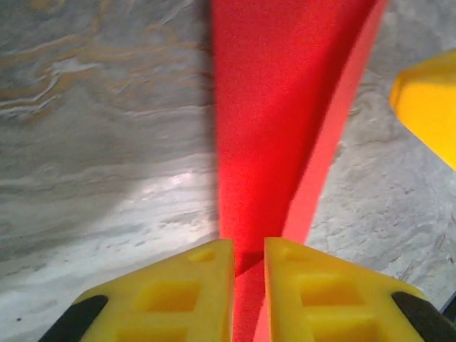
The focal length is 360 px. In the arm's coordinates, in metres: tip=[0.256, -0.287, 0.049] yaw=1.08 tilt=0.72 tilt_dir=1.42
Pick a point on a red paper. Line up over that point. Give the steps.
Red paper: pixel (294, 41)
Going straight down, the gripper lands at: (180, 209)
Gap right in the picture ≈ 0.043 m
Gap up in the picture ≈ 0.054 m
Picture right, in the arm's axes = (cos(yaw), sin(yaw)) = (cos(1.08), sin(1.08)) = (0.471, 0.882)
Picture up, in the arm's axes = (-sin(yaw), cos(yaw)) = (-0.882, 0.471)
Move = gap right · picture right + gap up · picture up = 0.043 · (0.471, 0.882) + 0.054 · (-0.882, 0.471) = (-0.027, 0.063) m
New position = tip + move = (0.256, -0.287) + (-0.027, 0.063) = (0.229, -0.224) m
Distance to move = √((-0.027)² + 0.063²) = 0.069 m
Lined up before the move (within 0.02 m)? 0.069 ≥ 0.02, so no
